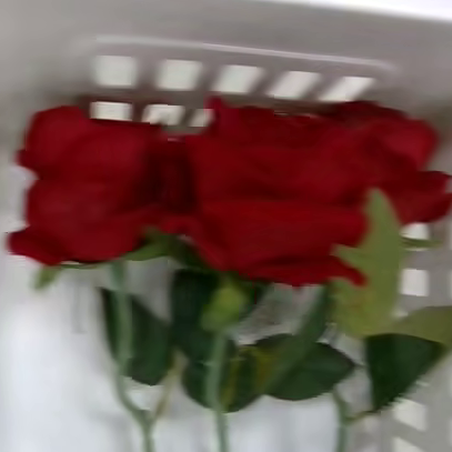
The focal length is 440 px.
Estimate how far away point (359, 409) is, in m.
0.266
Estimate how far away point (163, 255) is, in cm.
20.2
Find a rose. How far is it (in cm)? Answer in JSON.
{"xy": [86, 191], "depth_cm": 17.1}
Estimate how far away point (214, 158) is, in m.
0.161
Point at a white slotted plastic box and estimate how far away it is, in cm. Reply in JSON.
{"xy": [1, 22], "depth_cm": 13.7}
